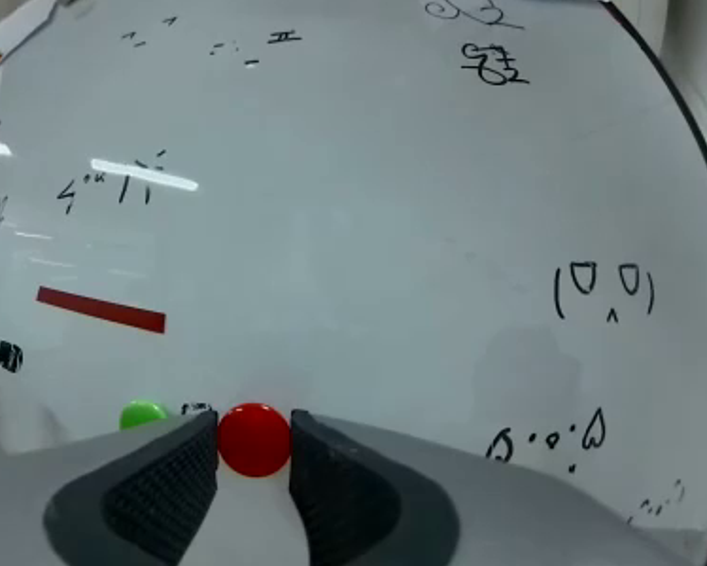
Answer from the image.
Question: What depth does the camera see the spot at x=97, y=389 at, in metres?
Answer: About 0.108 metres.

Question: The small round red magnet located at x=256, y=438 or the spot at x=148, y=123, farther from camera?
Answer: The spot at x=148, y=123.

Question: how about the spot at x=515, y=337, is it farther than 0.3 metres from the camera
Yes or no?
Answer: No.

